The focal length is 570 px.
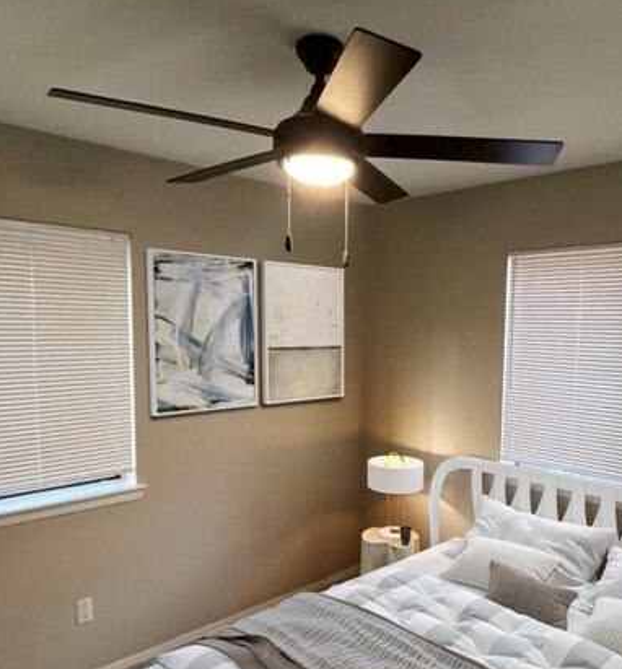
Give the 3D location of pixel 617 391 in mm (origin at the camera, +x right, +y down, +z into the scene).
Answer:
(1589, 295, 2782)

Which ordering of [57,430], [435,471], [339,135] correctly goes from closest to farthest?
[339,135], [57,430], [435,471]

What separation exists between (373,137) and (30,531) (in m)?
2.34

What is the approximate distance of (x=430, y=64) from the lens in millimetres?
1892

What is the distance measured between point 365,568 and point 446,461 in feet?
2.74

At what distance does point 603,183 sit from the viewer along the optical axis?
9.32 feet

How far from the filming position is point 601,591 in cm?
226

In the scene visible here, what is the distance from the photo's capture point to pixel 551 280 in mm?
3076

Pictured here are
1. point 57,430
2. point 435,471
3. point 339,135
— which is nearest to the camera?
point 339,135

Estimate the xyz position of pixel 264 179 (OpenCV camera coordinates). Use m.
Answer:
(-0.25, -0.88, 3.49)

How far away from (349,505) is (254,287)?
1708 millimetres

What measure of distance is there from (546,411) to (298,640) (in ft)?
6.08

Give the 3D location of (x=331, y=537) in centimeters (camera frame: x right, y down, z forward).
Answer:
(15, 143, 392)

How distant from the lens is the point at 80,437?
9.70ft

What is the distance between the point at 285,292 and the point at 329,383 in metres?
0.69

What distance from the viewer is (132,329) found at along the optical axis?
3.09 metres

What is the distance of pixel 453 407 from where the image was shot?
11.6 feet

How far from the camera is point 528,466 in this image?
3135 millimetres

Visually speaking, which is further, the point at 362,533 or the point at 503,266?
the point at 362,533

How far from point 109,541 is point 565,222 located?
9.50ft

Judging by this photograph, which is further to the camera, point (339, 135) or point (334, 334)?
point (334, 334)

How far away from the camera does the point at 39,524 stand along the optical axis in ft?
9.15
